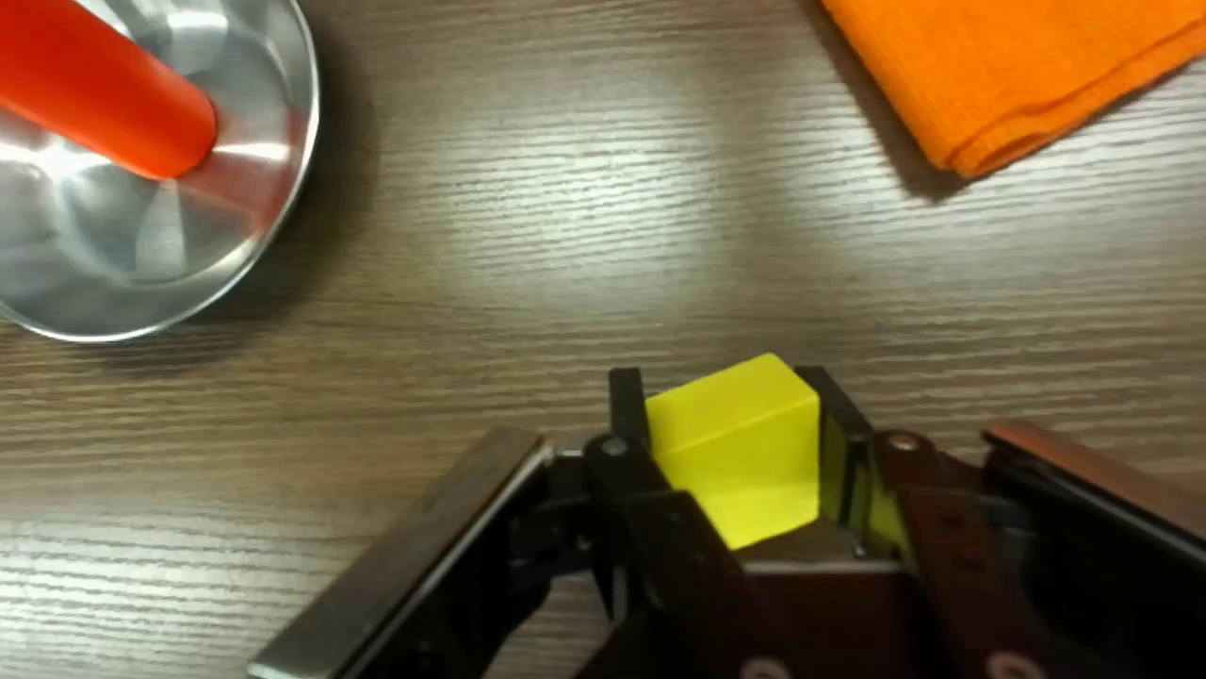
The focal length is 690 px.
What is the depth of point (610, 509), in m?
0.106
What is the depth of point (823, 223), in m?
0.199
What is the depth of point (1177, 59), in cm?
17.9
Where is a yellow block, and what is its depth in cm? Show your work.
Pixel: (735, 422)
Endpoints: (716, 373), (776, 534)
Span in the image = sqrt((776 - 716)**2 + (534 - 373)**2) = 172 px
Actual span ~ 3.9 cm
Depth = focal length * actual span / span in the image = 690 * 3.9 / 172 = 15.6 cm
